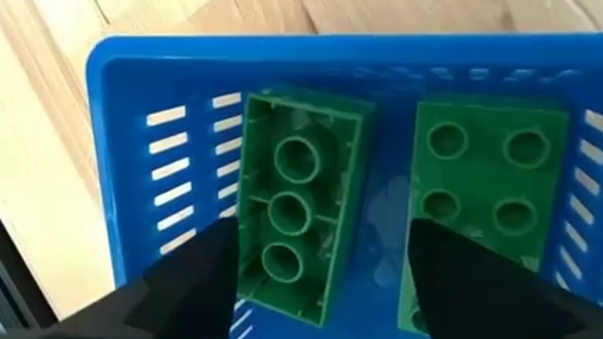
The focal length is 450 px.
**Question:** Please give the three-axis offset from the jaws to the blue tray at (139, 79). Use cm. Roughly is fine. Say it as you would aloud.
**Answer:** left by four centimetres; up by four centimetres; forward by zero centimetres

